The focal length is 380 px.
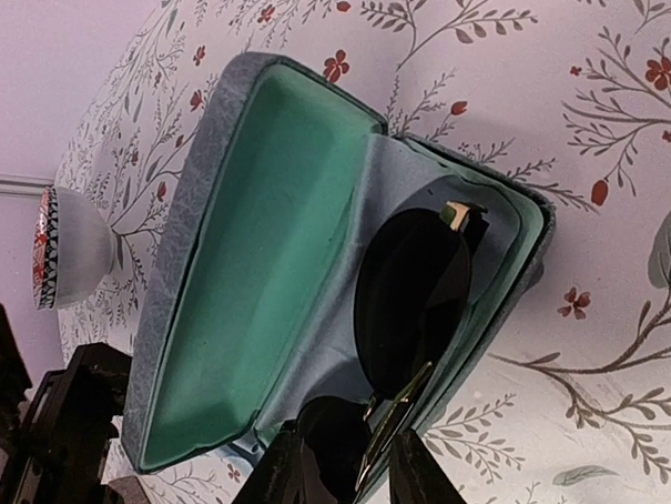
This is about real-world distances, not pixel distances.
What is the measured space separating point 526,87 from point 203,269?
0.125 m

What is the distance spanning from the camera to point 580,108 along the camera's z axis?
0.344ft

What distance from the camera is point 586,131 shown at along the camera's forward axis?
10.4cm

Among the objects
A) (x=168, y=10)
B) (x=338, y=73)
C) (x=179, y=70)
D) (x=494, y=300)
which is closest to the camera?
(x=494, y=300)

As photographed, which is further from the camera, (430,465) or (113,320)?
(113,320)

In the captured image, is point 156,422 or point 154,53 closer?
point 156,422

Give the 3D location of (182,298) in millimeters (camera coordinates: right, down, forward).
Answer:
(-42, 13, 98)

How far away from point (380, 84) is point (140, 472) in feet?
0.626

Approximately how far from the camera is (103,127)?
0.378 meters

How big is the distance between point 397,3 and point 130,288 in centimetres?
30.1

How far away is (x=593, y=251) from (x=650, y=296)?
0.083 feet

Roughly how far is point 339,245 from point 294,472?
83 mm

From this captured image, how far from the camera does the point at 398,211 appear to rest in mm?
128

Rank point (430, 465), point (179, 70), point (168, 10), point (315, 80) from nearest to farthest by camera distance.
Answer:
point (430, 465), point (315, 80), point (179, 70), point (168, 10)

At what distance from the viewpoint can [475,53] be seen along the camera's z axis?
12.8cm

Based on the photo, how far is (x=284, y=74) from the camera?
0.279 feet

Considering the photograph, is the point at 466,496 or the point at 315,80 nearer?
the point at 315,80

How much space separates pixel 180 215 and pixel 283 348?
0.077 metres

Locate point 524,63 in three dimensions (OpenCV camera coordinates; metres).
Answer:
(0.070, -0.070, 0.116)

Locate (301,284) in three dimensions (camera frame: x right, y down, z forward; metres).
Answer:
(-0.013, 0.012, 0.141)

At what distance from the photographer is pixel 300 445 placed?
0.272ft

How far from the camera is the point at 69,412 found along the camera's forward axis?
5.58 inches

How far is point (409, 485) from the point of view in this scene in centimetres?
6.5
